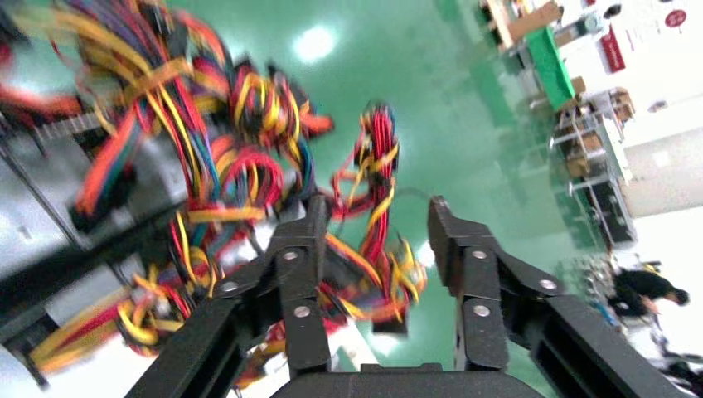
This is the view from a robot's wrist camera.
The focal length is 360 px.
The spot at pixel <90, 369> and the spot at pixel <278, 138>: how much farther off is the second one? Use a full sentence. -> Relative to the spot at pixel <90, 369>, the spot at pixel <278, 138> is further back by 8.4 centimetres.
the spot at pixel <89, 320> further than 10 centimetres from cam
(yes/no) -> yes
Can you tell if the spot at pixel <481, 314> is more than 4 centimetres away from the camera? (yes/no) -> yes
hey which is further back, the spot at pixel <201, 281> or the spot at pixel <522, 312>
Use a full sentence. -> Out of the spot at pixel <201, 281> and the spot at pixel <522, 312>, the one further from the camera is the spot at pixel <201, 281>.
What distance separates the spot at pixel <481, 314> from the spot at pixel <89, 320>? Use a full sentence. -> The distance of the spot at pixel <481, 314> from the spot at pixel <89, 320> is about 16.4 centimetres.
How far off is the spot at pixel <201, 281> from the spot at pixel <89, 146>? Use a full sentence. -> A straight line from the spot at pixel <89, 146> to the spot at pixel <201, 281> would be 10.2 centimetres long.
